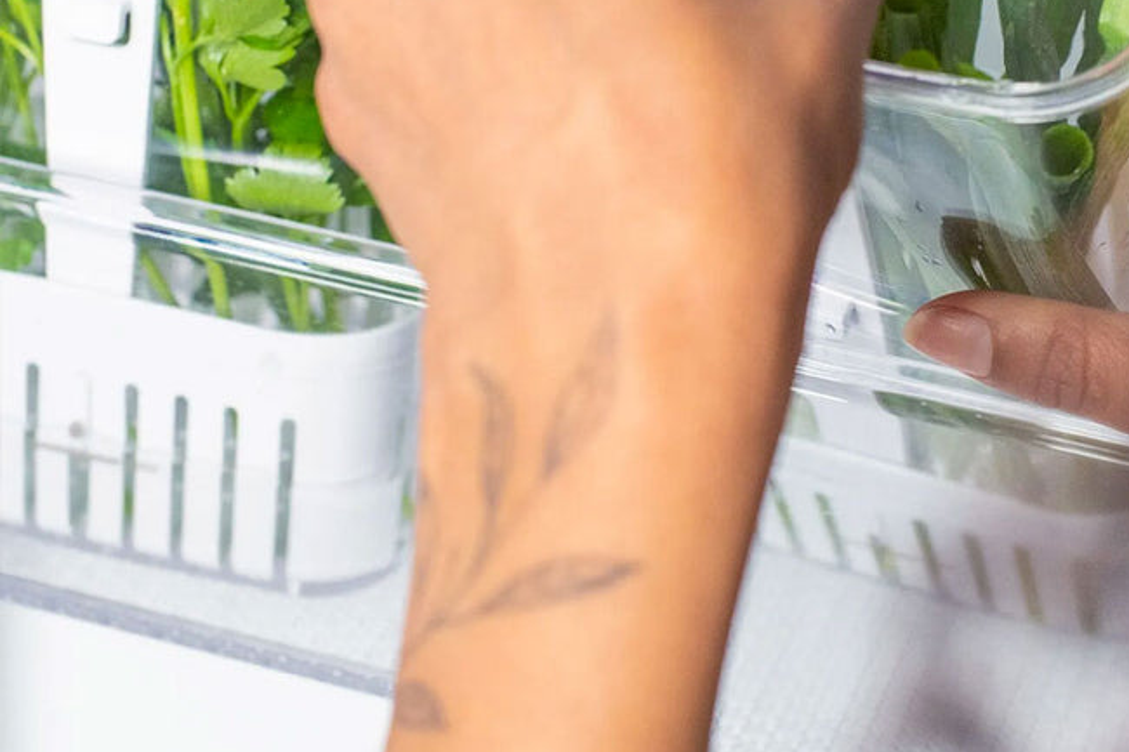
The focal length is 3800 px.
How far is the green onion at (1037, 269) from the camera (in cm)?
68.5
